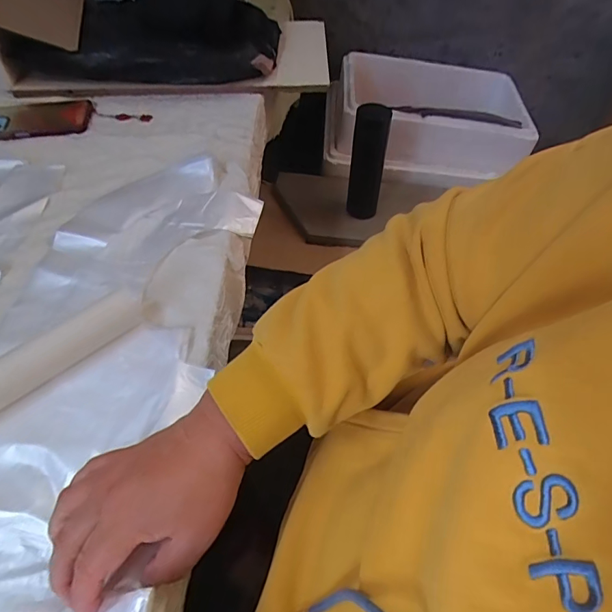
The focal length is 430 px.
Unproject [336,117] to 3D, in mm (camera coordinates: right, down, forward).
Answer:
(67, -393, 903)

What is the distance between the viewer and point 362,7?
921mm

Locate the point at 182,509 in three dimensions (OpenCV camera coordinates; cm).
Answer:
(-8.0, 13.3, 29.0)

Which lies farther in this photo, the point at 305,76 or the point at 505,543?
the point at 305,76

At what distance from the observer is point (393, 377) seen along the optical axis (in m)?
0.320

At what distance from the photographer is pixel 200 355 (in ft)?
1.389

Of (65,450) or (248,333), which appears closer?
(65,450)

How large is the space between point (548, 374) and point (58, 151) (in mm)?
642

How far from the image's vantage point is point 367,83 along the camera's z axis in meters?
1.076

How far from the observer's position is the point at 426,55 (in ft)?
3.188

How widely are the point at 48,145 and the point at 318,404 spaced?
54.0 cm

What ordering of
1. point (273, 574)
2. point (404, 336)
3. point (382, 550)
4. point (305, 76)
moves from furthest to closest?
point (305, 76) → point (273, 574) → point (404, 336) → point (382, 550)

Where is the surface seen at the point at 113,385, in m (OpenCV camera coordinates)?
(-0.171, 0.071, 0.401)

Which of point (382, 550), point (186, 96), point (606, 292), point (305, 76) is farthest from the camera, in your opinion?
point (305, 76)

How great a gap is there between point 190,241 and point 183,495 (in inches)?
11.54

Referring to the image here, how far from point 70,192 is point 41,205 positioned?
37 mm

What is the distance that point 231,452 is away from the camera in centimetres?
30.5

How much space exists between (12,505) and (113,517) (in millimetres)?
122

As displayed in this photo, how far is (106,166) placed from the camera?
579 mm

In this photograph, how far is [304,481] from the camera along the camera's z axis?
0.371 m

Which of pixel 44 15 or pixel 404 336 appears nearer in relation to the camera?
pixel 404 336

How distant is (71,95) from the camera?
2.243 feet

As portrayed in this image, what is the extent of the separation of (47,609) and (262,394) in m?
0.206
